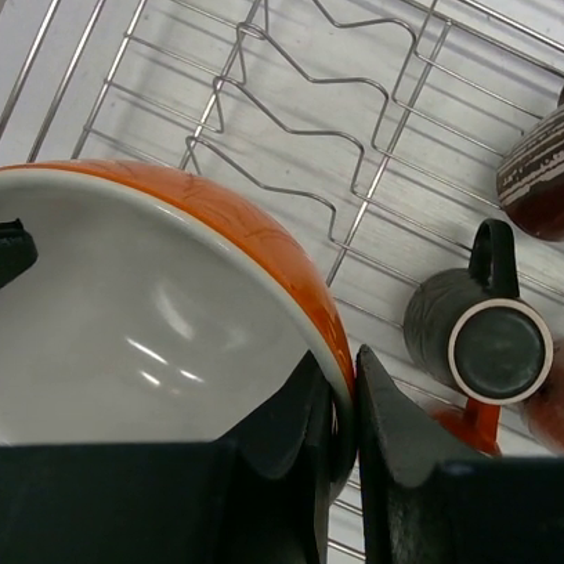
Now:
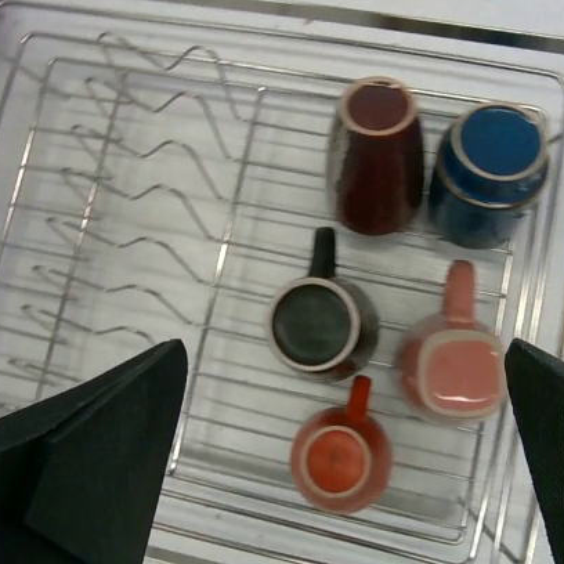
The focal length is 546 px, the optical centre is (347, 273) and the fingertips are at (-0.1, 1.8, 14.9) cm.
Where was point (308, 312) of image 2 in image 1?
[496, 337]
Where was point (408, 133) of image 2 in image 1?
out of view
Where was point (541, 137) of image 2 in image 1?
out of view
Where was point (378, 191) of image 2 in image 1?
out of view
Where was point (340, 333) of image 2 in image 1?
[527, 367]
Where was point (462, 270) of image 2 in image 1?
out of view
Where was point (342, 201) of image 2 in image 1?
[526, 197]
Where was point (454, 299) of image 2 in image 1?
out of view
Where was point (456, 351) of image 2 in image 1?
out of view
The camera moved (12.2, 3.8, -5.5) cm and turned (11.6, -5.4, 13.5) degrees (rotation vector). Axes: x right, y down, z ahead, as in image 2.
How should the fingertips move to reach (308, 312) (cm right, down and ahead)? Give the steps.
Match in image 1: (496, 337)
Lens distortion: small
With the camera's turn undone = (496, 337) rotated by (-11.6, 5.4, -13.5) degrees = (585, 410)
Shift in x = 585 - 308 = 277 px
Pixels from centre = 585 - 347 = 238 px
Depth = (focal length * move right - pixels from centre * move ahead) / shift = (546 * 12.2 - 238 * (-5.5)) / 277 = (6661.2 - (-1309)) / 277 = 7970.2 / 277 = 28.8 cm
Right of the camera = (x - centre x) * depth / focal length = (308 - 347) * 28.8 / 546 = -2.1 cm
Down from the camera = (y - centre y) * depth / focal length = (312 - 273) * 28.8 / 546 = 2.1 cm
From the fingertips = (right, down, depth) - fingertips = (-2.1, 2.1, 28.8) - (-0.1, 1.8, 14.9) = (-2.0, 0.3, 13.9) cm
Between the fingers? no
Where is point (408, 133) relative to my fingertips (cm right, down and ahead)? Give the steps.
Match in image 1: out of view, so can't triangulate
Estimated depth ≈ 29.1 cm
Right of the camera = (x - centre x) * depth / focal length = (408 - 347) * 29.1 / 546 = 3.3 cm
Down from the camera = (y - centre y) * depth / focal length = (133 - 273) * 29.1 / 546 = -7.5 cm
From the fingertips = (right, down, depth) - fingertips = (3.3, -7.5, 29.1) - (-0.1, 1.8, 14.9) = (3.4, -9.3, 14.2) cm
Between the fingers? no
